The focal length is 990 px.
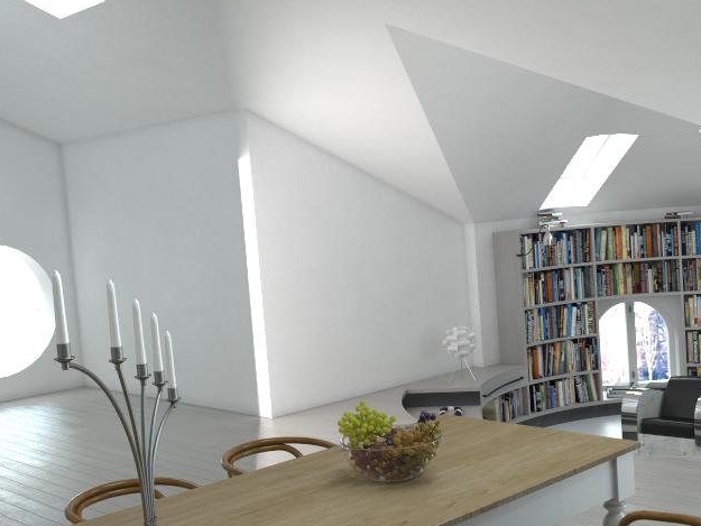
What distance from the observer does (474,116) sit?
25.9 feet

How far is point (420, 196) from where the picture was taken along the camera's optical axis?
9.57m

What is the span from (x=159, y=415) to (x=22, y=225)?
289 cm

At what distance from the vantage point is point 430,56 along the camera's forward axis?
6.80 meters

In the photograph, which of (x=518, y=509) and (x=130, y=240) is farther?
(x=130, y=240)

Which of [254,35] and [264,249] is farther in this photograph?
[264,249]

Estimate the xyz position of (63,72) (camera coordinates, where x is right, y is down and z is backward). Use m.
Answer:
(-2.41, -1.60, -8.54)

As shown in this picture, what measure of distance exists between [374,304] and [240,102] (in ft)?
7.52

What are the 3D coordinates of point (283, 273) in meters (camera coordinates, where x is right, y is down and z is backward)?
(-0.57, 0.09, -8.57)

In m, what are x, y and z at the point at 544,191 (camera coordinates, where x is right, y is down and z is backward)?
(1.97, -0.73, -10.05)

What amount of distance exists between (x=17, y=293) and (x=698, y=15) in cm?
1470

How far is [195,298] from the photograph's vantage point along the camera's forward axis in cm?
918

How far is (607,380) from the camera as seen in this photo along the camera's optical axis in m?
26.6

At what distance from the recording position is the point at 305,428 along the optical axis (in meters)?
7.96

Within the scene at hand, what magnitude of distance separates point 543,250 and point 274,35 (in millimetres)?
4458

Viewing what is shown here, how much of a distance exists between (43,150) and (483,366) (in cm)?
515

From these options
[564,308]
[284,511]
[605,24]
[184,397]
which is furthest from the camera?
[564,308]

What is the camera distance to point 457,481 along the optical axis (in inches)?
133

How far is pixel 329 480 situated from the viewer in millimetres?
3528

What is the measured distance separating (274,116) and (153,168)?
1712 millimetres

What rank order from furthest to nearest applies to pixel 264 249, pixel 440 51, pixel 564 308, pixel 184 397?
1. pixel 564 308
2. pixel 184 397
3. pixel 264 249
4. pixel 440 51

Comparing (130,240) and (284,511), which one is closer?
(284,511)

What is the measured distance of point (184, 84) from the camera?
813 cm
